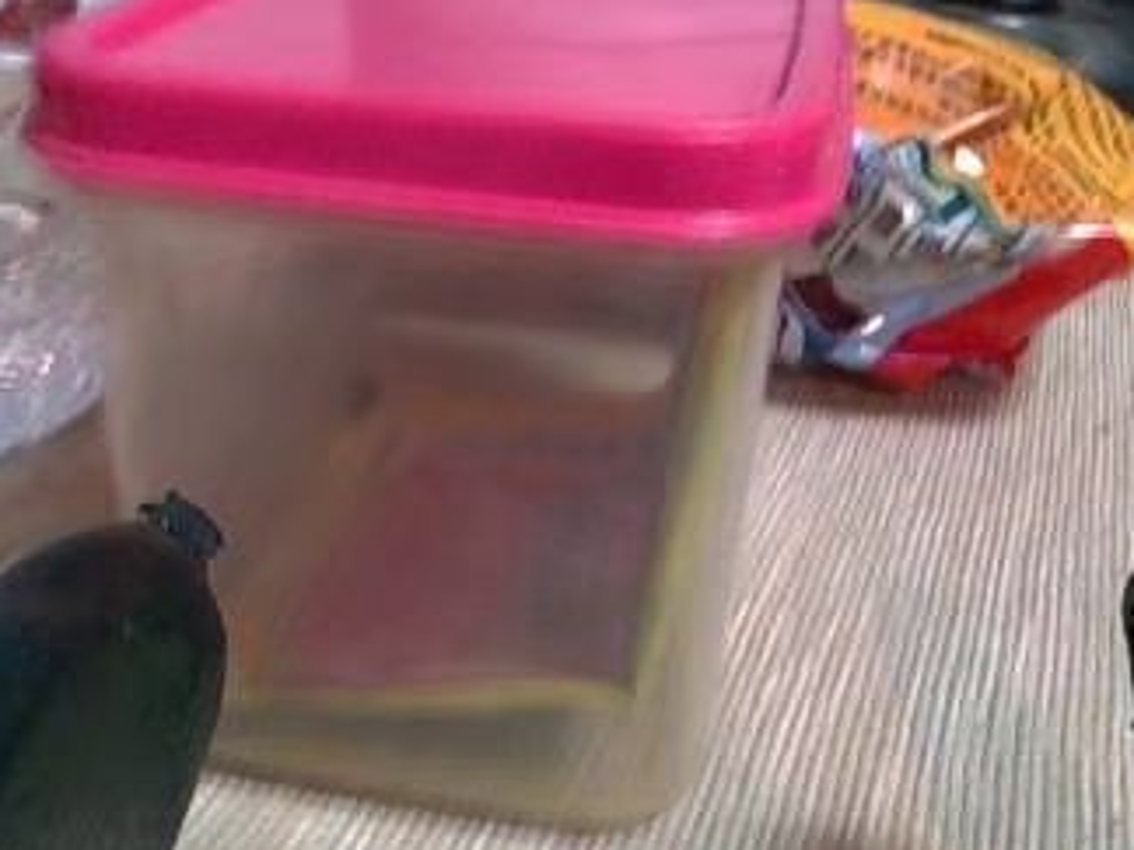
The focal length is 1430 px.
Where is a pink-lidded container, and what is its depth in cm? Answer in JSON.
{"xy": [449, 183], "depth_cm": 10.5}
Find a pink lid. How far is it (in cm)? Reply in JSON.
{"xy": [680, 117], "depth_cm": 10.2}
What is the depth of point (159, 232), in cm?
11.2
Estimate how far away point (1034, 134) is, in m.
0.206
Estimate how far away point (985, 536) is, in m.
0.180
